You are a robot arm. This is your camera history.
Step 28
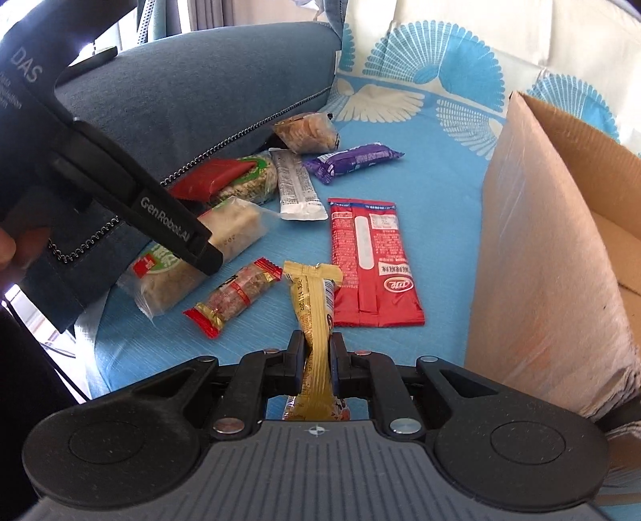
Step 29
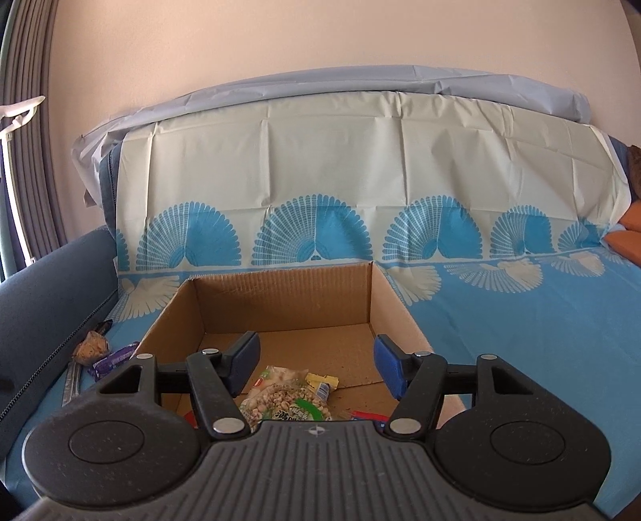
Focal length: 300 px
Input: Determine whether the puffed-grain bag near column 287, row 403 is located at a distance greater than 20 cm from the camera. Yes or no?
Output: yes
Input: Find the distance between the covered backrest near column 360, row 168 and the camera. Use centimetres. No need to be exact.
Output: 66
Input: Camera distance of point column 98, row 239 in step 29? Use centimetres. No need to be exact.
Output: 60
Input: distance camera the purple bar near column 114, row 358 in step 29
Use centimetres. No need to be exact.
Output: 39
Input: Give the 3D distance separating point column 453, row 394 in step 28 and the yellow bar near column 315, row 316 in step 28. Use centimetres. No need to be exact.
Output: 9
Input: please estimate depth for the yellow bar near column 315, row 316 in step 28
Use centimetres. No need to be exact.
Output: 14
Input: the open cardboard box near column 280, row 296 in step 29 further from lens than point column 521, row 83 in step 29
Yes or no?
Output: no
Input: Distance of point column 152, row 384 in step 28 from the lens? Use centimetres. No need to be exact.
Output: 7
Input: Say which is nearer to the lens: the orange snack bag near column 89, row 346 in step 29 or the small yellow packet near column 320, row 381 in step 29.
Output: small yellow packet
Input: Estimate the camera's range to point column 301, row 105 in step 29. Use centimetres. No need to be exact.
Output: 64
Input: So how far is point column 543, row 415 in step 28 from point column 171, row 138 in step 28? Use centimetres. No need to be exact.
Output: 30
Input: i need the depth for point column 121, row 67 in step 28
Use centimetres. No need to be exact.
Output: 18
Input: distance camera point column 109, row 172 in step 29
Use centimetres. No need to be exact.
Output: 62
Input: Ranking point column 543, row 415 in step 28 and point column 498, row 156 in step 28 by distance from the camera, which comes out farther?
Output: point column 498, row 156 in step 28
